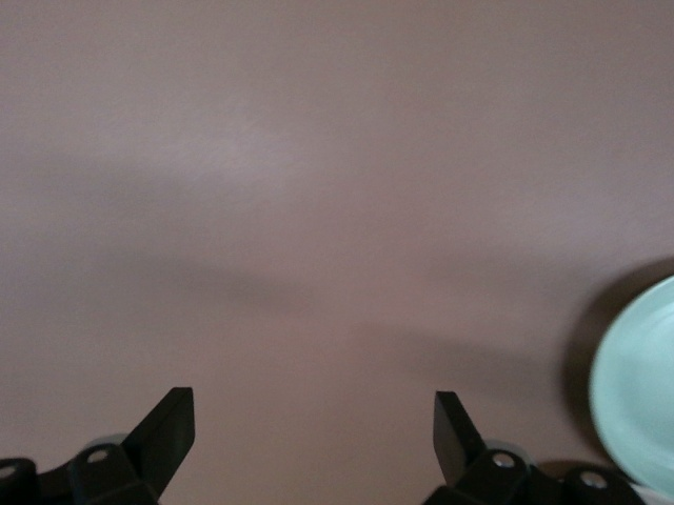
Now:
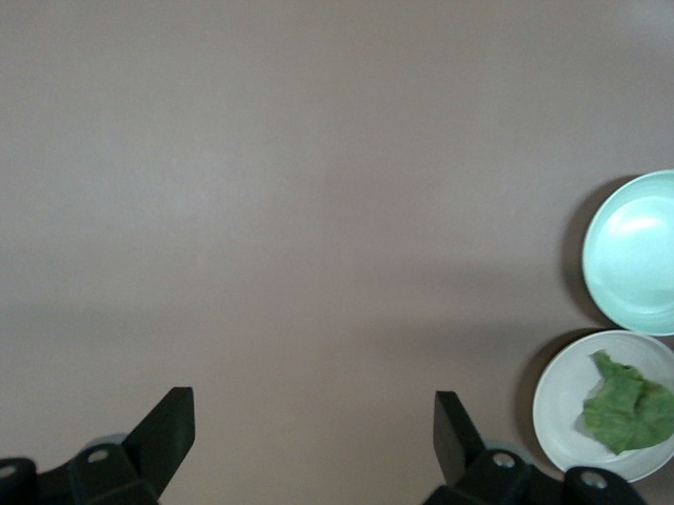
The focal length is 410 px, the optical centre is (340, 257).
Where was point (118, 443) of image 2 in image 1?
on the gripper
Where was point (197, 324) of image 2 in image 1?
[73, 345]
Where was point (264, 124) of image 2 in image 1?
[178, 106]
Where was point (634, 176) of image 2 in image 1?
out of view
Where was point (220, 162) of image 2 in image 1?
[119, 148]
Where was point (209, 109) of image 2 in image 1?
[112, 77]
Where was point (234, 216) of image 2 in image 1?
[128, 220]
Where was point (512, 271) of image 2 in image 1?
[487, 360]
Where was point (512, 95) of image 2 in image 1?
[531, 106]
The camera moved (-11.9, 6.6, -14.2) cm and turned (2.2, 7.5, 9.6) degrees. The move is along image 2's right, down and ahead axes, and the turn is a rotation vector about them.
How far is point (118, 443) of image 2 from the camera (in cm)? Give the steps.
Match in image 1: it moves with the camera, so can't triangulate
Depth by eye ≈ 11.5 cm
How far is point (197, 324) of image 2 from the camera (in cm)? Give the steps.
Match in image 1: (73, 345)
Lens distortion: small
Without the rotation = (73, 345) rotated by (-2.2, -7.5, -9.6) degrees = (8, 425)
Shift in x = 8 - 197 = -189 px
Pixels from centre = 8 - 340 = -332 px
Depth = (focal length × move right - pixels from centre × move ahead) / shift = (410 × (-11.9) - (-332) × (-14.2)) / (-189) = (-4879 - 4714.4) / (-189) = -9593.4 / (-189) = 50.8 cm
